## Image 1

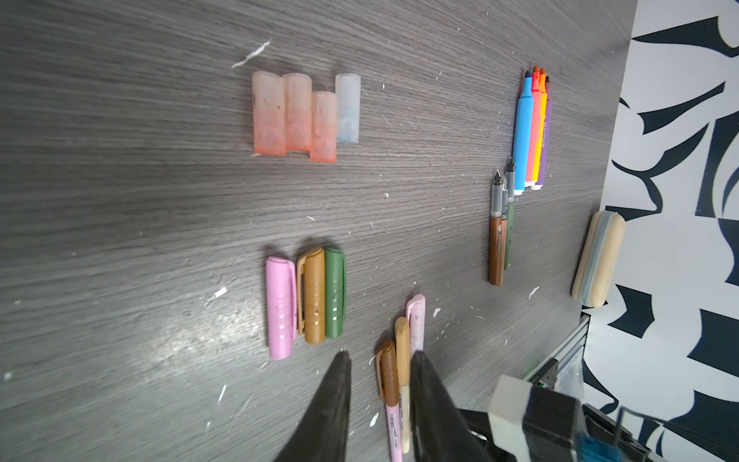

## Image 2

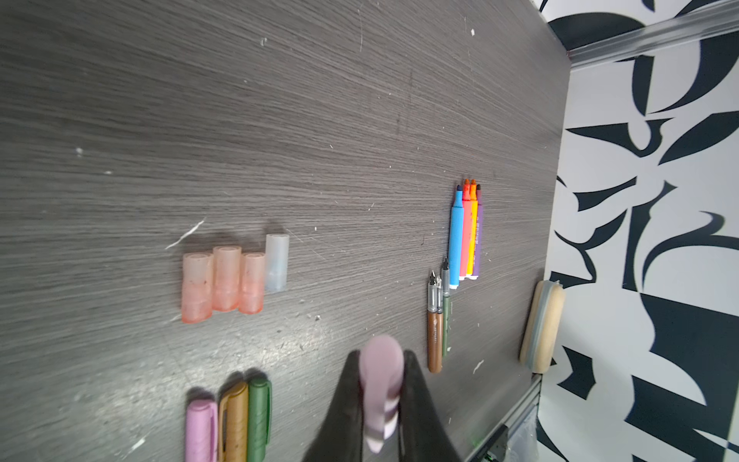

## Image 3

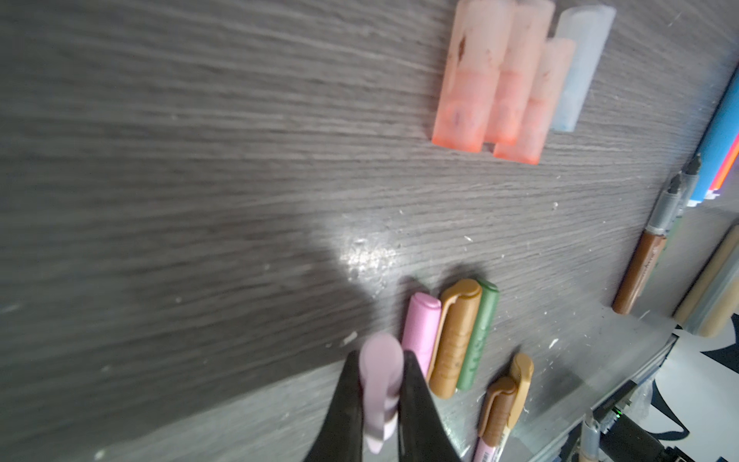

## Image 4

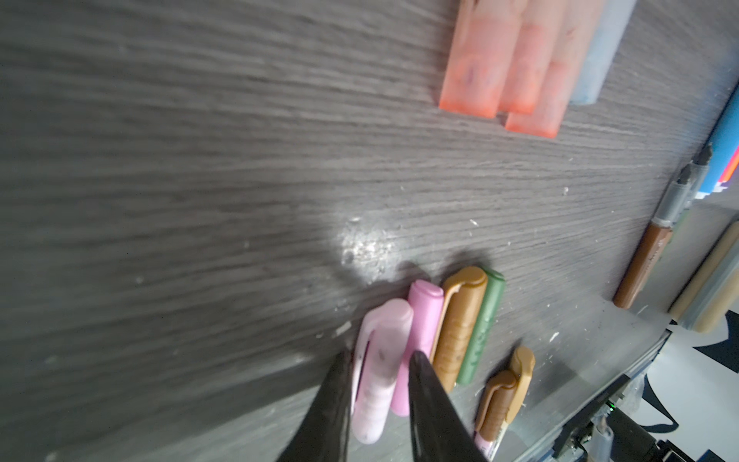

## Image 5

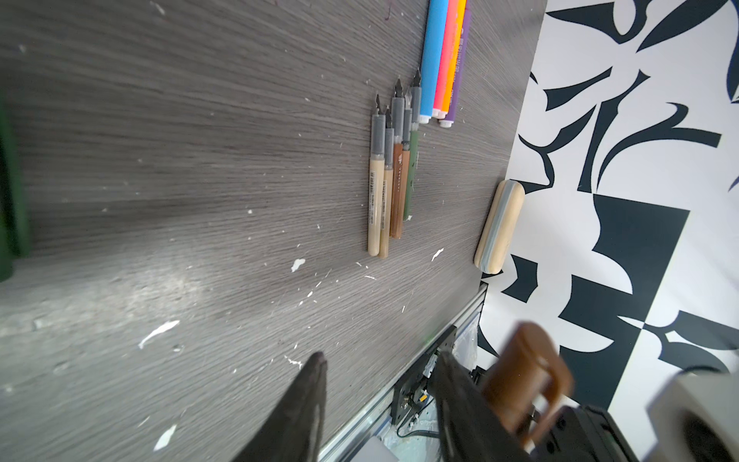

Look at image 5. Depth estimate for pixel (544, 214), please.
about 576 millimeters
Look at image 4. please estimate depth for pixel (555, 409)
about 304 millimeters
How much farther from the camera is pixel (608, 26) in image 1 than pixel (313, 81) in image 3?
358 millimeters
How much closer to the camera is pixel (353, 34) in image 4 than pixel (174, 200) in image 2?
92 millimeters
